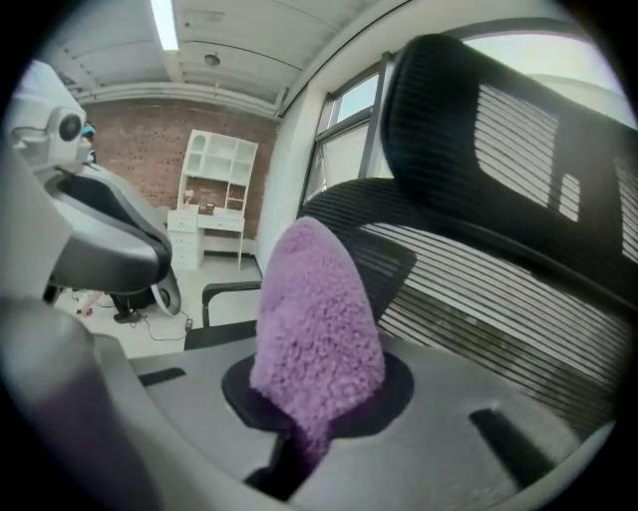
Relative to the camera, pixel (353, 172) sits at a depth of 122 centimetres.
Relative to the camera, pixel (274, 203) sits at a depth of 178 centimetres.
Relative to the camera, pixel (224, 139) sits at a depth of 172 centimetres.
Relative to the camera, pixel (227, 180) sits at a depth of 197 centimetres.
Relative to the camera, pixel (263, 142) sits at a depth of 223 centimetres.
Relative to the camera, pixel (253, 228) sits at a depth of 264 centimetres.
